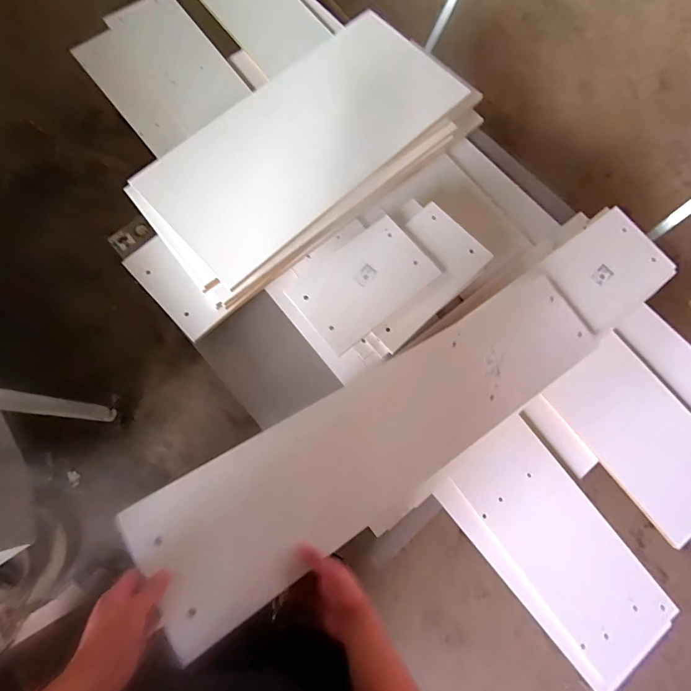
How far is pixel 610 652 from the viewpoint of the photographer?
95.9 centimetres

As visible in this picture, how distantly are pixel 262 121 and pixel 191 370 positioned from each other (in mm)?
936

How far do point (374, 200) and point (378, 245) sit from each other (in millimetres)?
236

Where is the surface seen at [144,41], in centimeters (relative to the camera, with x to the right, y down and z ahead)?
(-65.7, -99.3, 131.1)

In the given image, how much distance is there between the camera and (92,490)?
148.6 cm

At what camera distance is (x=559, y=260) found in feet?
3.444

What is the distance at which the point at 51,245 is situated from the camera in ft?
5.615

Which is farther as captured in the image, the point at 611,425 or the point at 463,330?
the point at 611,425

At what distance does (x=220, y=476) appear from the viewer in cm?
63.2

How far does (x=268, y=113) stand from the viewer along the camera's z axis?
1.085m

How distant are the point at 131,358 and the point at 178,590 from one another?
124.0cm

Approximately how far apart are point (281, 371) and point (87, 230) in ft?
4.220

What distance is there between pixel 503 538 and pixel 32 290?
197.9cm

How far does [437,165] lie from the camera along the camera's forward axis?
127.7 cm

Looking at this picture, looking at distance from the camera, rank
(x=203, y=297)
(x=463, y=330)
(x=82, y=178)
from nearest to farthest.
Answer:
(x=463, y=330)
(x=203, y=297)
(x=82, y=178)

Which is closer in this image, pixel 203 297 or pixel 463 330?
pixel 463 330

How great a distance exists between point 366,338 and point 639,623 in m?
0.955

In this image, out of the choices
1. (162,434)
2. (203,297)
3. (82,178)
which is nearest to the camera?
(203,297)

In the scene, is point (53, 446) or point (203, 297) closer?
point (203, 297)

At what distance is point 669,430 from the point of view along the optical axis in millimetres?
1212

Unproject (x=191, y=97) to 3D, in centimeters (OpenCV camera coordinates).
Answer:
(-50.4, -81.3, 131.7)

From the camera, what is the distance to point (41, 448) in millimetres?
1509

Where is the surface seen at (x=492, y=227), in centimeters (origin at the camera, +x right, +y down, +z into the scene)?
(43.5, -35.0, 119.0)
